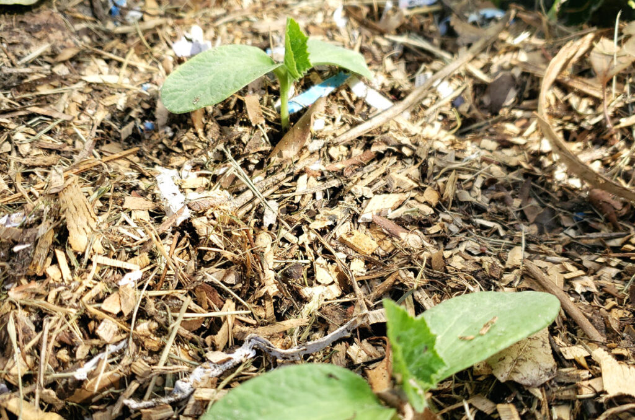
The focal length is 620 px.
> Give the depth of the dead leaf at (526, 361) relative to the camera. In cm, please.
23.6
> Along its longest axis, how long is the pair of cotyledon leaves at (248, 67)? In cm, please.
9.4
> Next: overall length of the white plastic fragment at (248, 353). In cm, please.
10.6
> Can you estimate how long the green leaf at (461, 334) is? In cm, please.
6.1
